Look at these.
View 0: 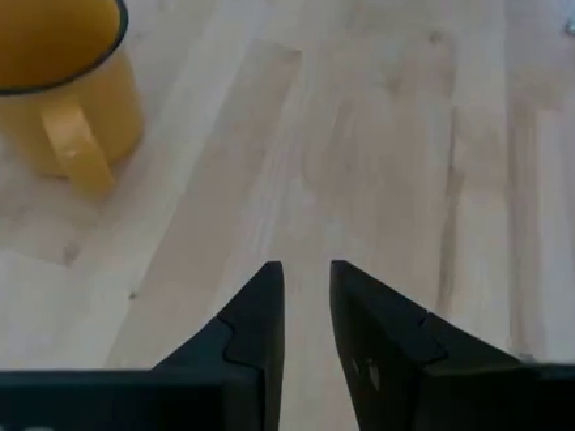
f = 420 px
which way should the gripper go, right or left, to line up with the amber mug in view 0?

Left.

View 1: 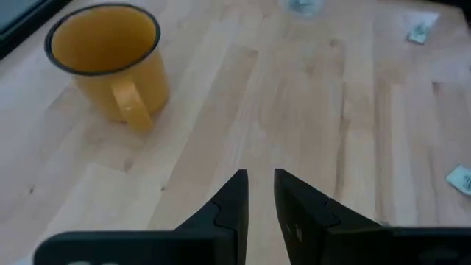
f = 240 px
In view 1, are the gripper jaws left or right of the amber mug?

Right.

